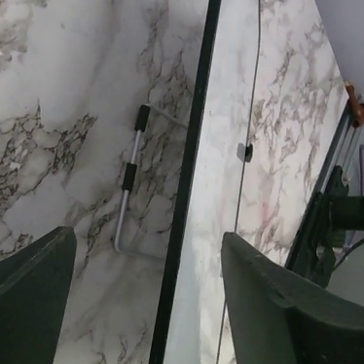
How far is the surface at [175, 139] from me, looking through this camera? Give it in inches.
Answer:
16.8 inches, roughly.
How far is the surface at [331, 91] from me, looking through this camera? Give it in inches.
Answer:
30.2 inches, roughly.
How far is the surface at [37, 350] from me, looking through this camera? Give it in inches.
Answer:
4.2 inches, roughly.
